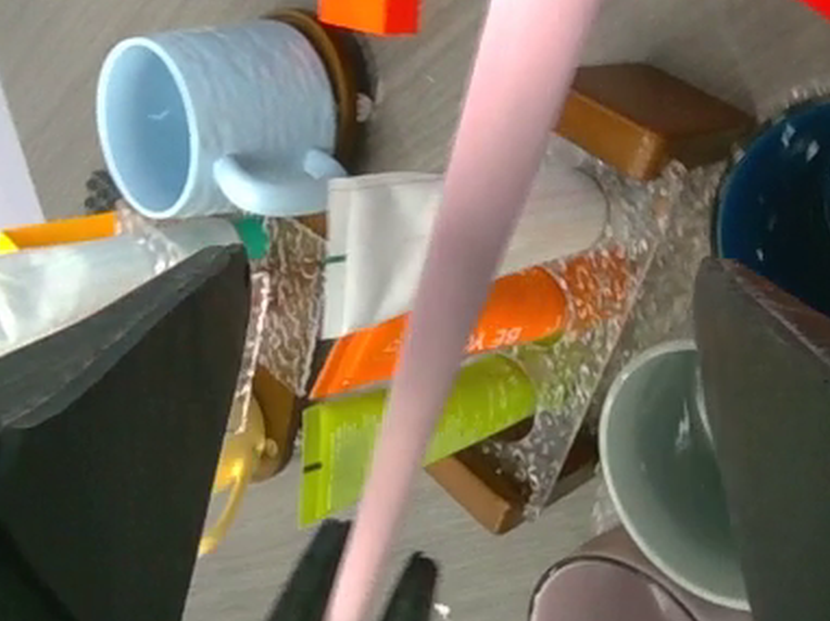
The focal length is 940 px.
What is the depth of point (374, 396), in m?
0.343
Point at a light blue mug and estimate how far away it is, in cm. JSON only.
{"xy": [211, 96], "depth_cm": 44.5}
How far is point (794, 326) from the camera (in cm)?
11.1
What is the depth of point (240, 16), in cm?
58.9
